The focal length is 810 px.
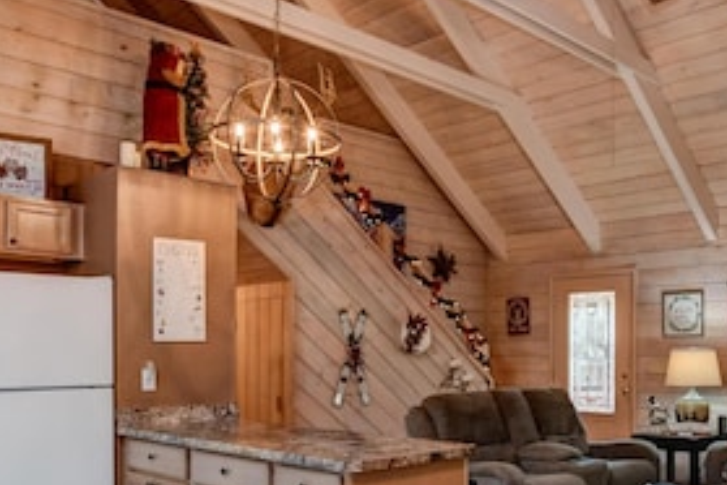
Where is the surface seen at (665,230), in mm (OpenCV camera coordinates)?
(2670, -103, 6862)

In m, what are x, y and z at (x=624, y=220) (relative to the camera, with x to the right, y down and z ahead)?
(2.38, -0.20, 7.14)

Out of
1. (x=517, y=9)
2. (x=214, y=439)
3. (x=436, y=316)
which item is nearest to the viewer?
(x=214, y=439)

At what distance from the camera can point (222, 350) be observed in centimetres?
474

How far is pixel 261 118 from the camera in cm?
492

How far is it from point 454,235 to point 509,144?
129 centimetres

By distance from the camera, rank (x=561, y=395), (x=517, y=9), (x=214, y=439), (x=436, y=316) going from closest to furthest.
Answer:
(x=214, y=439), (x=517, y=9), (x=561, y=395), (x=436, y=316)

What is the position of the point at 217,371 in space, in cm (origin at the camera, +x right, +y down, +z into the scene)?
(-82, 75, 472)

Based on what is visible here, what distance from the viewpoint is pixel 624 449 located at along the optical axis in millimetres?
5533

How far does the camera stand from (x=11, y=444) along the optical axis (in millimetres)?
3894

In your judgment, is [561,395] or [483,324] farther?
[483,324]

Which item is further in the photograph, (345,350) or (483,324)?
(483,324)

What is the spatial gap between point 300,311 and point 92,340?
7.45 ft

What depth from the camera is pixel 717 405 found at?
6316mm

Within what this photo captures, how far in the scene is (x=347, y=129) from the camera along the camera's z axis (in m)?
7.31

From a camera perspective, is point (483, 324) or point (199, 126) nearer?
point (199, 126)

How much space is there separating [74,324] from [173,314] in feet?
1.85

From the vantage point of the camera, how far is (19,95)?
4.92m

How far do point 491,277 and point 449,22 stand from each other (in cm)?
288

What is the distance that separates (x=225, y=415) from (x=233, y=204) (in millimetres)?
1228

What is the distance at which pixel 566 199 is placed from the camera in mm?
7165

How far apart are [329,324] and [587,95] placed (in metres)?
2.74

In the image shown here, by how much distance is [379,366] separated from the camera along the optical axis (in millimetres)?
6732
